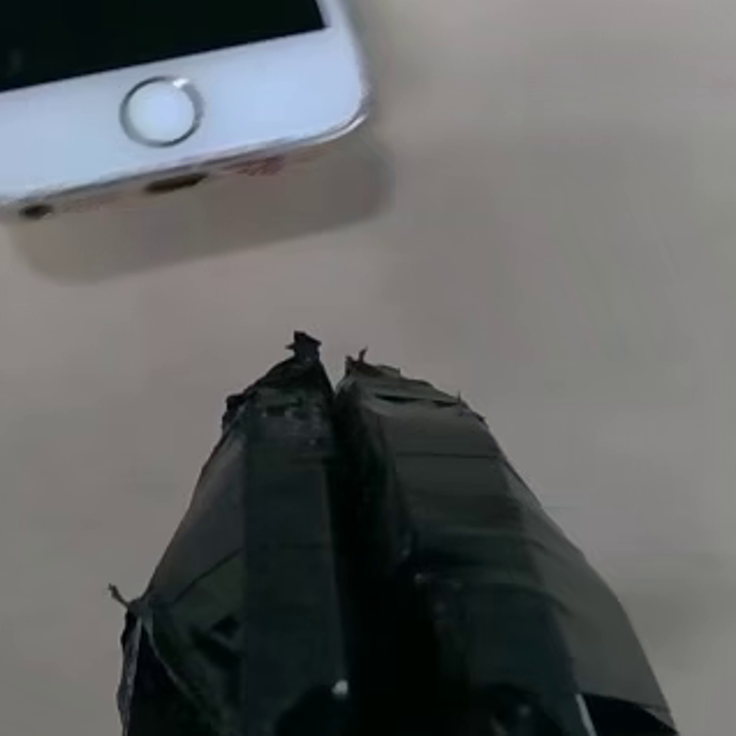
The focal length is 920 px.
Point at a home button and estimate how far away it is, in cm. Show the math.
Position in the image: (160, 114)
Opposite edges: (121, 112), (200, 112)
Apparent span = 200 - 121 = 79 px
Physical span ≈ 1.1 cm
Depth = focal length × physical span / apparent span = 920 × 1.1 / 79 = 12.8 cm
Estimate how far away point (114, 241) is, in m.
0.124
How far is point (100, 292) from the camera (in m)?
0.123
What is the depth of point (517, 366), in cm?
11.8
